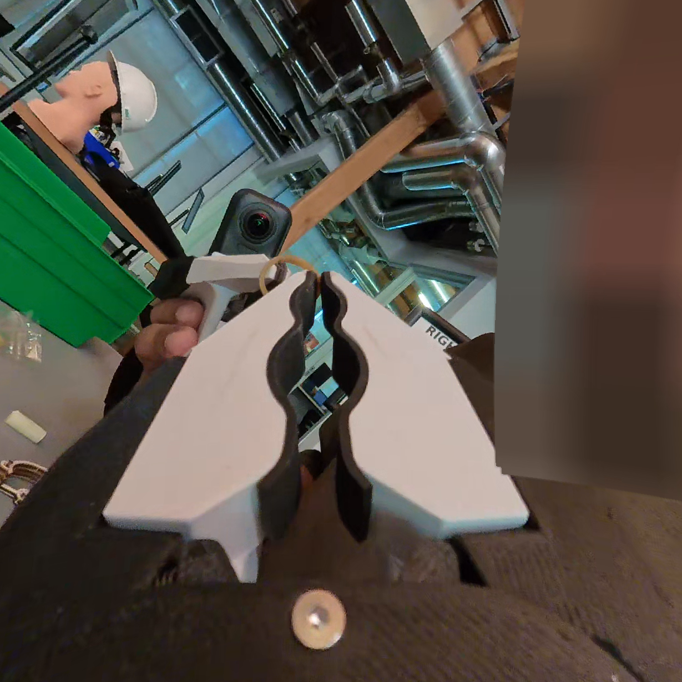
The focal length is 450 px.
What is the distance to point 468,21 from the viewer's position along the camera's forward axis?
298.3 centimetres

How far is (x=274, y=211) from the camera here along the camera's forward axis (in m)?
0.31

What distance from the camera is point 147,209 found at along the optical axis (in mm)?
1539

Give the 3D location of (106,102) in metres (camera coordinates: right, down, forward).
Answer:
(-0.793, -0.810, 1.432)

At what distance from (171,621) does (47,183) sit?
65.1 cm

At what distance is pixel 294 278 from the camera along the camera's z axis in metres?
0.12

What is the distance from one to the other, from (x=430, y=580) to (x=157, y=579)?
35mm

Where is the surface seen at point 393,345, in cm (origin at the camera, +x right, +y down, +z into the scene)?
(1.1, 0.1, 9.9)

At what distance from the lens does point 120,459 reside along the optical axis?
0.240 feet

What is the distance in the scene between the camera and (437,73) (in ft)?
8.41

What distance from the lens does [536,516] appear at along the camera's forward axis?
68mm

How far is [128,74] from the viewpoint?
1437 mm

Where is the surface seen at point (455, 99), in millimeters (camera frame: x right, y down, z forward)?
(687, -1465, 2626)

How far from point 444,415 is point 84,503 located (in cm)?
6.0

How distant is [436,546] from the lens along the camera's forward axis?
0.210ft

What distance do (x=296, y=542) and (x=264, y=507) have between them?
280mm

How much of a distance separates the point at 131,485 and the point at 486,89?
135.75 inches

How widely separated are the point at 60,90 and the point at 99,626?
186.6cm
